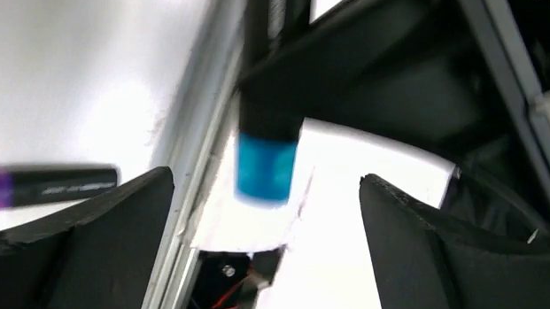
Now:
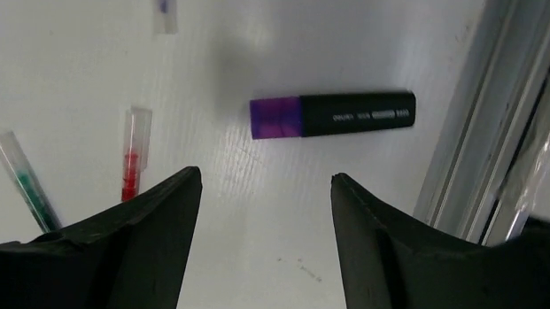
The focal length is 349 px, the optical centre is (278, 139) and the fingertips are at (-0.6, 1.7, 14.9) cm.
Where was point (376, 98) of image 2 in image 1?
[83, 175]
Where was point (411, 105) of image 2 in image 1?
[113, 179]
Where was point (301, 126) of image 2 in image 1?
[10, 199]
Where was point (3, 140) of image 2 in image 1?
out of view
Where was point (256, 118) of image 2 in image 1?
out of view
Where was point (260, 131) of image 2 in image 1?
out of view
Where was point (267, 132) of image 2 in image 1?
out of view
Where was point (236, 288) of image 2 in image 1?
out of view
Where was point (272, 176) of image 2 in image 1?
out of view
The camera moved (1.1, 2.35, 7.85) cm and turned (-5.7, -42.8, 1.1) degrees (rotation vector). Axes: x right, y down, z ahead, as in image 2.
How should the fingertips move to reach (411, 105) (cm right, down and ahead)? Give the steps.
In image 1: (113, 179)
Lens distortion: small
Without the rotation = (113, 179) rotated by (5.7, 42.8, -1.1) degrees = (389, 142)
Shift in y = 142 - 105 = 37 px
Pixels from centre = 142 - 139 = 3 px
Depth = (focal length · move down - pixels from centre · move ahead) / shift = (349 · 2.35 - 3 · 7.85) / 37 = (820.15 - 23.55) / 37 = 796.6 / 37 = 21.5 cm
Right of the camera = (x - centre x) · depth / focal length = (411 - 278) · 21.5 / 349 = 8.2 cm
Down from the camera = (y - centre y) · depth / focal length = (105 - 139) · 21.5 / 349 = -2.1 cm
From the fingertips = (right, down, depth) - fingertips = (8.2, -2.1, 21.5) - (-0.6, 1.7, 14.9) = (8.8, -3.8, 6.6) cm
Between the fingers? no
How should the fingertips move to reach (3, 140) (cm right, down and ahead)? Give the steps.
In image 1: out of view, so can't triangulate
Estimated depth ≈ 24.0 cm
Right of the camera ≈ -19.2 cm
Down from the camera ≈ 0.1 cm
From the fingertips = (right, down, depth) - fingertips = (-19.2, 0.1, 24.0) - (-0.6, 1.7, 14.9) = (-18.6, -1.6, 9.1) cm
Between the fingers? no
